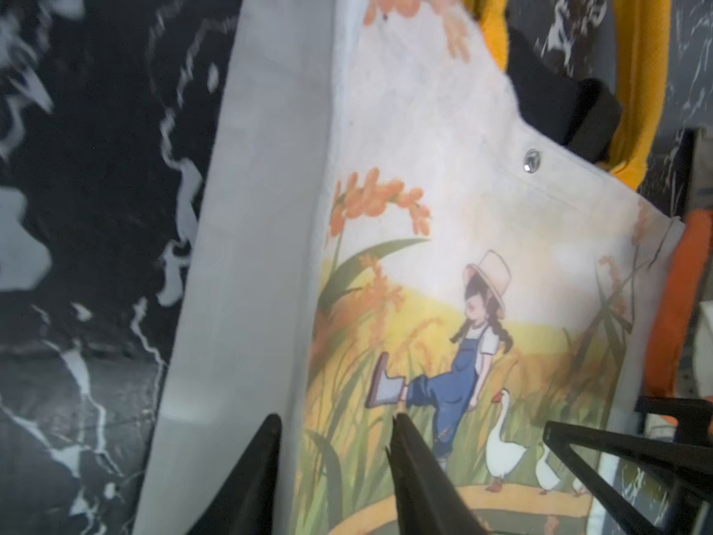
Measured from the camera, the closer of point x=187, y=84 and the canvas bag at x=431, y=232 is point x=187, y=84.
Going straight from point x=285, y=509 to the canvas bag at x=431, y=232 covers 4.3 in.
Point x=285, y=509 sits 3.3 in from the camera.
